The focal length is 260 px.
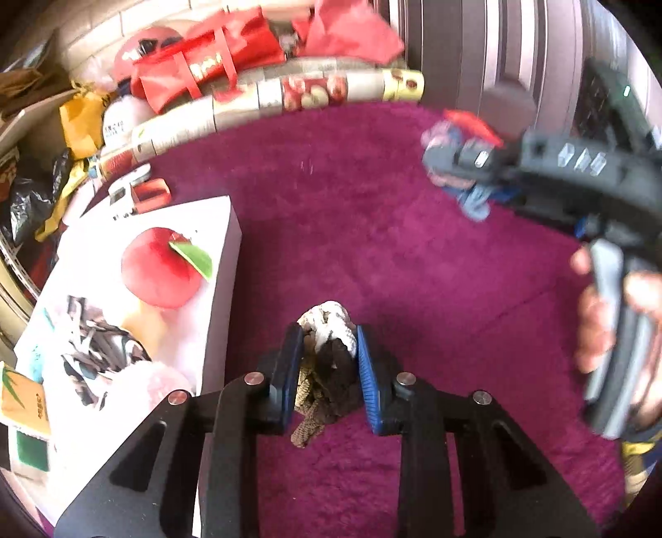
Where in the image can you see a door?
(495, 49)

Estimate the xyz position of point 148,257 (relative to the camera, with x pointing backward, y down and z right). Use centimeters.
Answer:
(-13.2, -0.9, -11.3)

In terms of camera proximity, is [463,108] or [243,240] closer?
[243,240]

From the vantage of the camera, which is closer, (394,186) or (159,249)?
(159,249)

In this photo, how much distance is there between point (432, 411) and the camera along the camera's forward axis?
2.39 inches

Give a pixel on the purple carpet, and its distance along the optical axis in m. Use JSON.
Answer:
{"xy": [371, 232], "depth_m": 0.225}

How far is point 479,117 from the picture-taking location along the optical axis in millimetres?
643

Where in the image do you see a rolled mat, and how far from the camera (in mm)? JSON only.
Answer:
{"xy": [269, 99], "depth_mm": 475}

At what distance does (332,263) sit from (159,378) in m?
0.148

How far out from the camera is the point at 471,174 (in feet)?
0.387

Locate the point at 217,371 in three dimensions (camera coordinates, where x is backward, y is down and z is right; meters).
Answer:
(-0.128, 0.058, -0.063)

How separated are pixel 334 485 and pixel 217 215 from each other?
0.702 ft

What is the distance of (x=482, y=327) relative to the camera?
0.511 ft

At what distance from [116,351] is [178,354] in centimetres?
5.2

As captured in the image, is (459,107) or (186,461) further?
(459,107)

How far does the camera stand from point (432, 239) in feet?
0.710

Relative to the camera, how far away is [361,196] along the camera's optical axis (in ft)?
0.868

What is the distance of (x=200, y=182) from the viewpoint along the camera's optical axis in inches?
12.50

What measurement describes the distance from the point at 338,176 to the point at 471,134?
13.90 inches

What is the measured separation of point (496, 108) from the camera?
0.559 m
